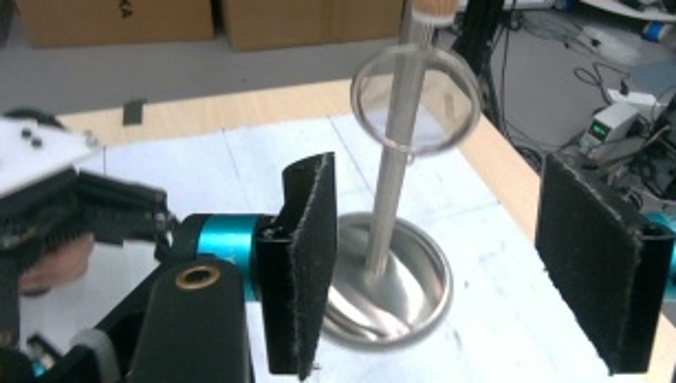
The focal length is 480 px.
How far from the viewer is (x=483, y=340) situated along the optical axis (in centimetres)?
39.9

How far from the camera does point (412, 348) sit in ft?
1.282

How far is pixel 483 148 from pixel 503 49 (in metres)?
1.802

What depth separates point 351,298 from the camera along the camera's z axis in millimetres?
416

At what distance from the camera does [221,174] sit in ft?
1.696

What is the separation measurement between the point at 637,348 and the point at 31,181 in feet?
0.940

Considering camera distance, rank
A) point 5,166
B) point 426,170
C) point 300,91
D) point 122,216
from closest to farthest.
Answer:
point 5,166 → point 122,216 → point 426,170 → point 300,91

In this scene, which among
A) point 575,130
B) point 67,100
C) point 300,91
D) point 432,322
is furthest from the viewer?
point 575,130

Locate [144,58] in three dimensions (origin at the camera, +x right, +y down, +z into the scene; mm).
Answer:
(-705, -492, 1823)

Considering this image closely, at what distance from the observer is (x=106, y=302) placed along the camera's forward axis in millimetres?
407

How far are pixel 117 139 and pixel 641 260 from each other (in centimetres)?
58.5

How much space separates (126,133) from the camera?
578 millimetres

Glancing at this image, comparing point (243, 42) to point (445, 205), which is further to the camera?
point (243, 42)

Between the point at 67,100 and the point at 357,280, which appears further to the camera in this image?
the point at 67,100

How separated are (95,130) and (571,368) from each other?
1.820 feet

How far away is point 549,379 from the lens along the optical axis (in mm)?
377

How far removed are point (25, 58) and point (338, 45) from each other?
3.694 feet

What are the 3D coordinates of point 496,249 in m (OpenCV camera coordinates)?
(0.160, 0.059, 0.470)

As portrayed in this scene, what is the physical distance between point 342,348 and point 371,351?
23 mm

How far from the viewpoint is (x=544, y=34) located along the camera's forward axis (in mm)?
2353

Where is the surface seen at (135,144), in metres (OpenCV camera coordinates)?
(-0.217, -0.052, 0.542)

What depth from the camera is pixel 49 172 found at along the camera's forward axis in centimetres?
26.8

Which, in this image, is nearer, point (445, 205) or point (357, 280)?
point (357, 280)
